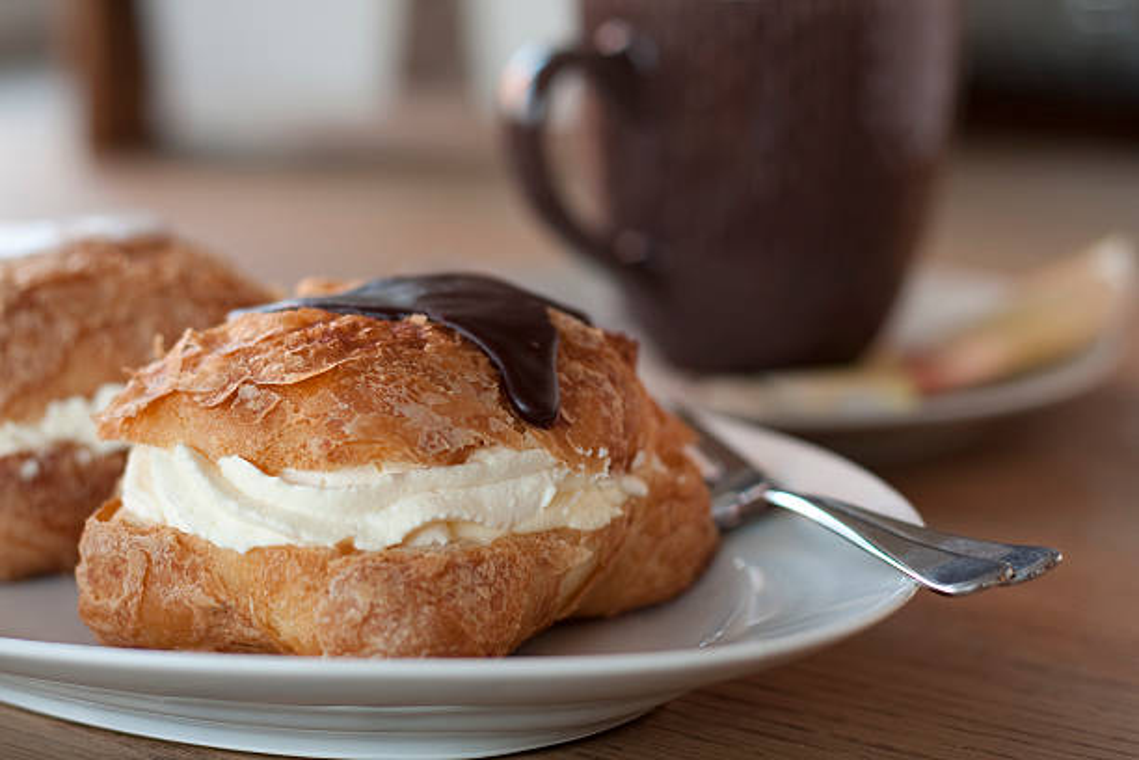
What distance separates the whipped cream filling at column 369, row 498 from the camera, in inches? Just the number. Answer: 12.7
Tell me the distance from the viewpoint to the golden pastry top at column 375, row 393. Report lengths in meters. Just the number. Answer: 0.323
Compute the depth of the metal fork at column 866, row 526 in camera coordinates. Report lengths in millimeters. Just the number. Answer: 349
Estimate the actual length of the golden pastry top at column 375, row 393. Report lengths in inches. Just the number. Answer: 3.4
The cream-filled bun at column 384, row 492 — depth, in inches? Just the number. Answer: 12.7
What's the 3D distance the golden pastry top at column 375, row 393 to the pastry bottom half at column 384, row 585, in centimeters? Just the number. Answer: 3.0
